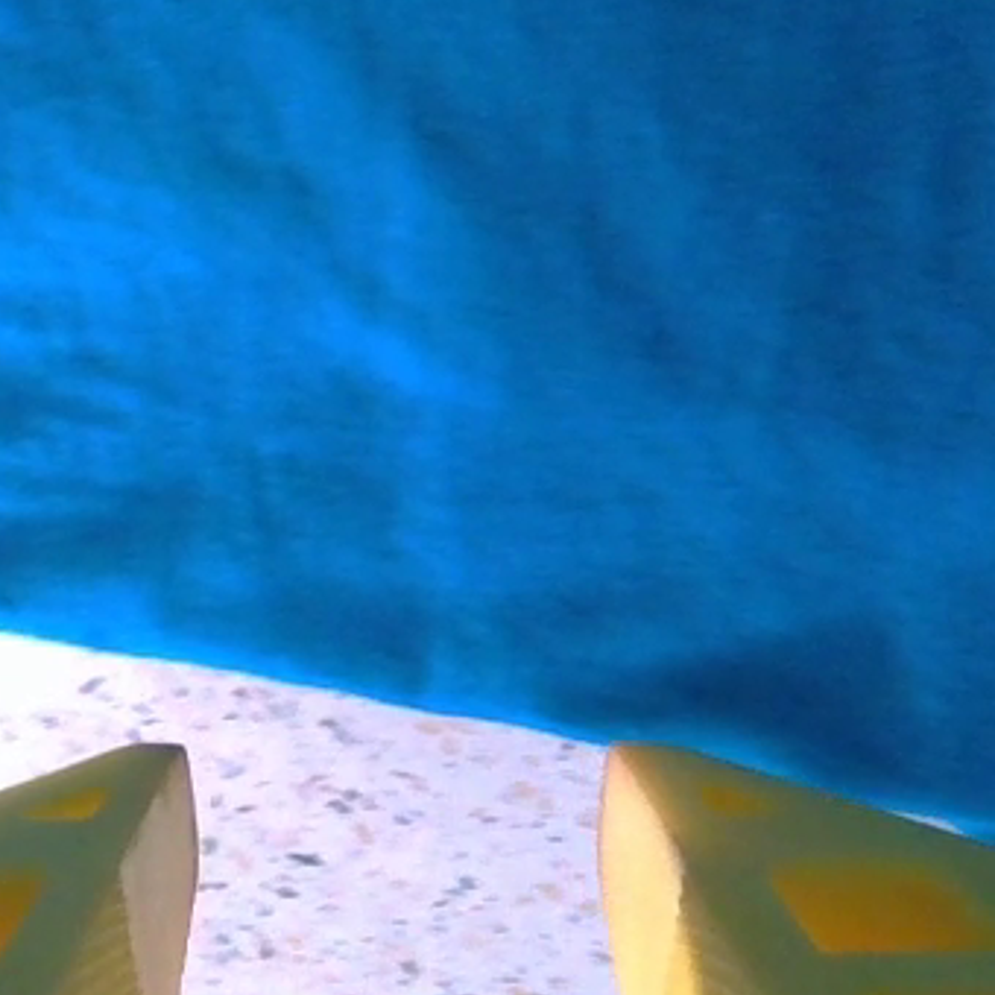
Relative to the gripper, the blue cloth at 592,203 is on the right.
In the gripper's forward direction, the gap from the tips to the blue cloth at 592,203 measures 5.7 cm.
